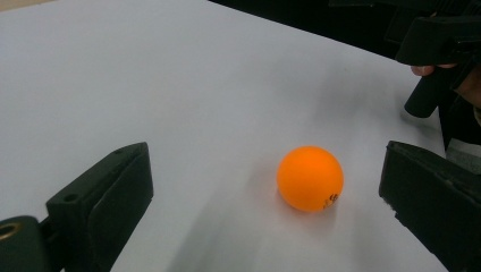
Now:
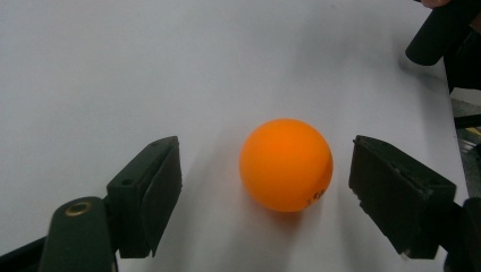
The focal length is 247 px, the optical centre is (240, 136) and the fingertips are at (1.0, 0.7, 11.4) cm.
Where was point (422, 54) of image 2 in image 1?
[417, 109]
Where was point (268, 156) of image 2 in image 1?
[299, 168]
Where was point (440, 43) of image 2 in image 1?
[428, 101]
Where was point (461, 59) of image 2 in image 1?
[452, 114]
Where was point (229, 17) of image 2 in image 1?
[266, 75]
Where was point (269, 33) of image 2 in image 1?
[296, 88]
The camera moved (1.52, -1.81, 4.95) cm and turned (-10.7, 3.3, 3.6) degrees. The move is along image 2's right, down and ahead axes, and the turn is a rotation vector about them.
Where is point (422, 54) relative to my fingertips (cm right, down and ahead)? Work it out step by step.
Match in image 1: (417, 109)
Lens distortion: small
Corrected for the turn = (417, 109) rotated by (10.7, -3.3, -3.6) degrees = (400, 52)
Parallax in x = 400 - 422 = -22 px
Pixels from centre = 400 - 240 = 160 px
Depth = (focal length × move right - pixels from centre × move ahead) / parallax = (247 × 1.52 - 160 × 4.95) / (-22) = (375.44 - 792) / (-22) = -416.56 / (-22) = 18.9 cm
Right of the camera ≈ 14.1 cm
Down from the camera ≈ -6.3 cm
Offset = (right, down, depth) - fingertips = (14.1, -6.3, 18.9) - (1.0, 0.7, 11.4) = (13.1, -7.0, 7.5) cm
Would the fingertips close on that exact spot? no
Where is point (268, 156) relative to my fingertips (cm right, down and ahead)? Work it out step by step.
Match in image 1: (299, 168)
Lens distortion: small
Corrected for the turn = (299, 168) rotated by (10.7, -3.3, -3.6) degrees = (284, 118)
Parallax in y = 118 - 156 = -38 px
Pixels from centre = 118 - 136 = -18 px
Depth = (focal length × move down - pixels from centre × move ahead) / parallax = (247 × (-1.81) - (-18) × 4.95) / (-38) = (-447.07 - (-89.1)) / (-38) = -357.97 / (-38) = 9.4 cm
Right of the camera = (x - centre x) × depth / focal length = (268 - 240) × 9.4 / 247 = 1.1 cm
Down from the camera = (y - centre y) × depth / focal length = (156 - 136) × 9.4 / 247 = 0.8 cm
Offset = (right, down, depth) - fingertips = (1.1, 0.8, 9.4) - (1.0, 0.7, 11.4) = (0.1, 0.1, -2.0) cm
Would the fingertips close on that exact spot? yes
